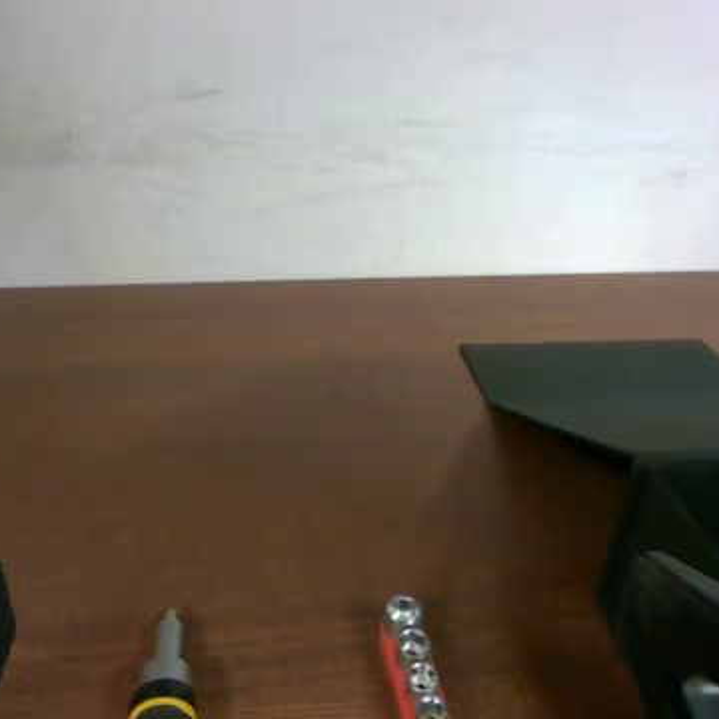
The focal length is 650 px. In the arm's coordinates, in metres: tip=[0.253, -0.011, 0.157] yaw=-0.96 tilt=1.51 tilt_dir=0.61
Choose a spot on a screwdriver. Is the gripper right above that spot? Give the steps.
Screwdriver: at (170, 676)
Going straight down, the gripper lands: below the picture
Offset right in the picture ≈ -0.054 m
Offset up in the picture ≈ 0.089 m
Picture right, in the arm's axes = (cos(yaw), sin(yaw)) = (cos(-0.96), sin(-0.96)) = (0.574, -0.819)
Picture up, in the arm's axes = (-sin(yaw), cos(yaw)) = (0.819, 0.574)
Move = offset right × picture right + offset up × picture up = -0.054 × (0.574, -0.819) + 0.089 × (0.819, 0.574) = (0.042, 0.095) m
Target = tip + move = (0.253, -0.011) + (0.042, 0.095) = (0.295, 0.084) m
Length of the move = √(0.042² + 0.095²) = 0.104 m
Lined up (within 0.02 m)? 0.104 ≥ 0.02, so no
